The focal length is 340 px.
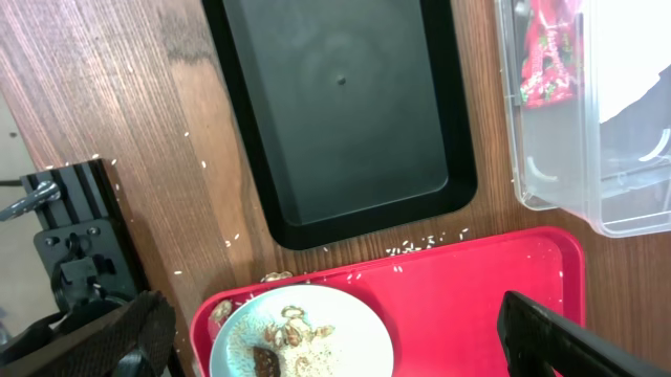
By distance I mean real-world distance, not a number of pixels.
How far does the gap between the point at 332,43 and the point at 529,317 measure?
0.280 metres

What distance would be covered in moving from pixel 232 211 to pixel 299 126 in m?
0.104

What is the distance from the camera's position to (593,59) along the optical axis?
21.9cm

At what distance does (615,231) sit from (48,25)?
18.87 inches

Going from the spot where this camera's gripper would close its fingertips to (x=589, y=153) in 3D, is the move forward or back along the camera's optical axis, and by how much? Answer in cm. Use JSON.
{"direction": "forward", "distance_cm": 14.1}

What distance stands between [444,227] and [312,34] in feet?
0.739

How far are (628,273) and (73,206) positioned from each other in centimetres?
57.6

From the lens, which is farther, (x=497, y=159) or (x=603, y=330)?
(x=603, y=330)

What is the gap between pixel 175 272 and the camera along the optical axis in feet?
1.100

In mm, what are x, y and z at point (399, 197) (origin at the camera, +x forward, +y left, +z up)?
(337, -62, -8)

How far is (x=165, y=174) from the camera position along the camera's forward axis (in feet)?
1.035

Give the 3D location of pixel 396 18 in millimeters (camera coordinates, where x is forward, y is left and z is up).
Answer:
(304, -54, 154)

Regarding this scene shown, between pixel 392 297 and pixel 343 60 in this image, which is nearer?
pixel 343 60

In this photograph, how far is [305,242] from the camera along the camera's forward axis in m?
0.333

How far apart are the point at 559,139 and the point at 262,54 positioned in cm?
26.7

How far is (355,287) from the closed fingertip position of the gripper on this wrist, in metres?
0.267

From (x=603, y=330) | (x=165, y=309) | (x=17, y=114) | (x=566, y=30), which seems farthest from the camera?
(x=603, y=330)

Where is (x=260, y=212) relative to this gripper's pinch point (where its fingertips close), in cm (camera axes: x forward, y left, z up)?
(23.5, 7.3, 1.2)

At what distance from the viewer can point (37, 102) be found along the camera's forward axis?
29.5cm

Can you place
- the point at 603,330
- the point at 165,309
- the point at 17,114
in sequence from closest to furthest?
the point at 165,309, the point at 17,114, the point at 603,330

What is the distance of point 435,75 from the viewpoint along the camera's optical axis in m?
0.316

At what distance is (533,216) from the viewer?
0.355 meters

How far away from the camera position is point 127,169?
31.2 cm

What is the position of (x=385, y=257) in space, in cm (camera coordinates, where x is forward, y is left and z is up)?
(34.9, -4.9, -6.9)

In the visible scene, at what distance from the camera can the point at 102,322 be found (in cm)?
7.2

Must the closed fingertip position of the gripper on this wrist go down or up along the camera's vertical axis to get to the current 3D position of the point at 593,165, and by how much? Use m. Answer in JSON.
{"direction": "up", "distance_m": 0.050}

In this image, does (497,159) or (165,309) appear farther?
(497,159)
